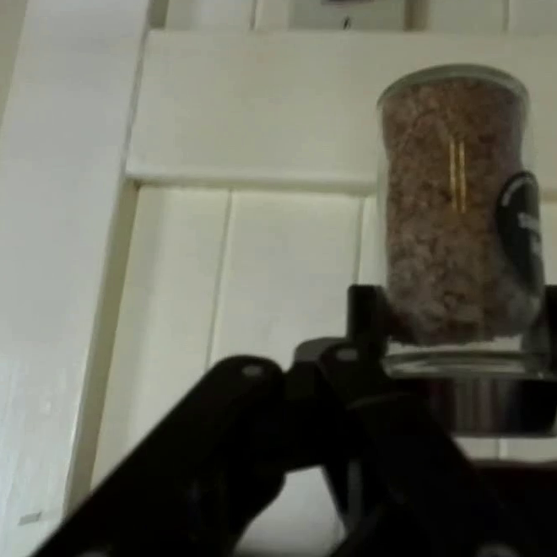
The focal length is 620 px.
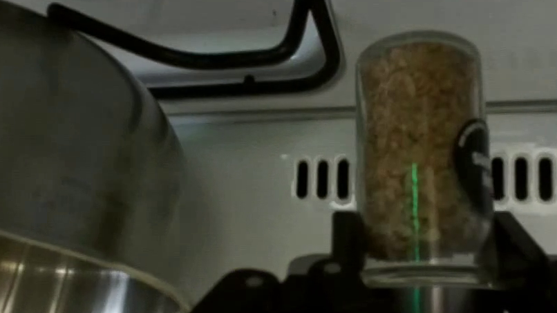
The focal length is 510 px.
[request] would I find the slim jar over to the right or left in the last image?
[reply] right
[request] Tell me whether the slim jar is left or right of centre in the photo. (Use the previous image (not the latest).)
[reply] right
